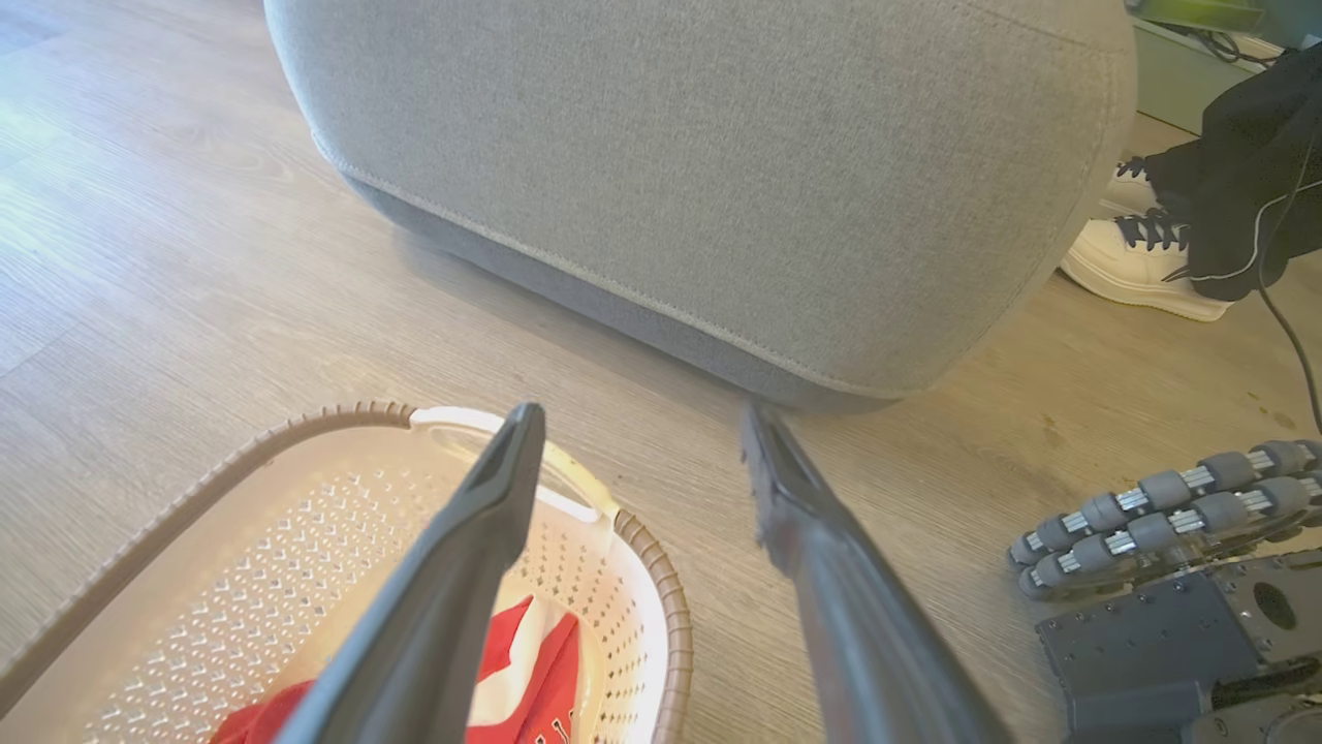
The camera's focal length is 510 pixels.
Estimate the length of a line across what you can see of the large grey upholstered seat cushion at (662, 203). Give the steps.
Real size: about 52.2 cm
Endpoints: (369, 203), (1095, 203)
Apparent size = 1095 - 369 = 726 px
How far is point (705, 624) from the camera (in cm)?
35.7
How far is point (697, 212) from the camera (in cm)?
30.1
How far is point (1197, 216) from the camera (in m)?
0.61
